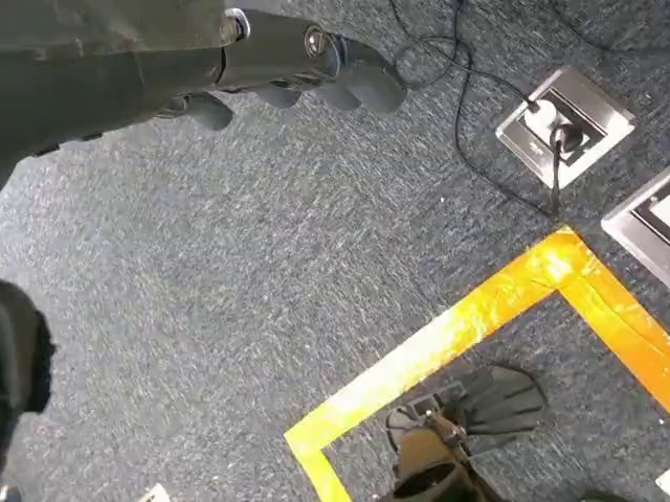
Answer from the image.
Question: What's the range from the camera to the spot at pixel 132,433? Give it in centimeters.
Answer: 103.7 cm.

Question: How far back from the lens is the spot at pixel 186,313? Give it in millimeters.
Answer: 947 mm.

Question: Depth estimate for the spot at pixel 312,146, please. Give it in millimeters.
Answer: 784 mm.

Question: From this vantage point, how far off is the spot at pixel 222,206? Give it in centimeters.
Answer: 89.1 cm.

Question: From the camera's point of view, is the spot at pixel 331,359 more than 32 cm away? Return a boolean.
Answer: True

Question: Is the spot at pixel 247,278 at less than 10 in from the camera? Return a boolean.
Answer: False

